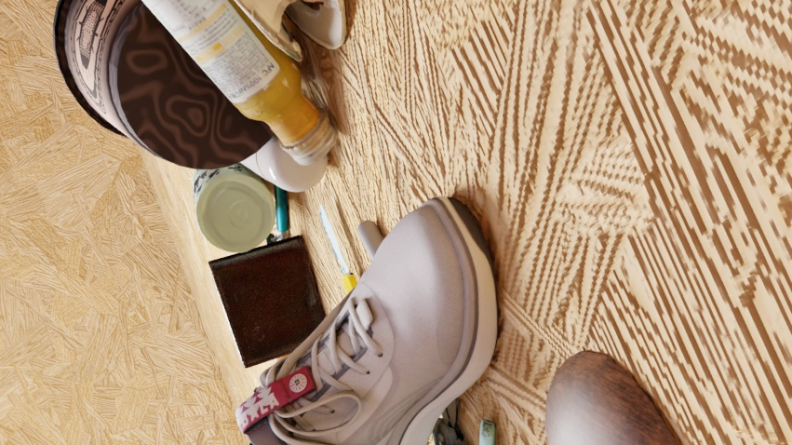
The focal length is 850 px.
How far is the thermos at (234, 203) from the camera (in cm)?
90.6
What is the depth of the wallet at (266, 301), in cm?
88.1
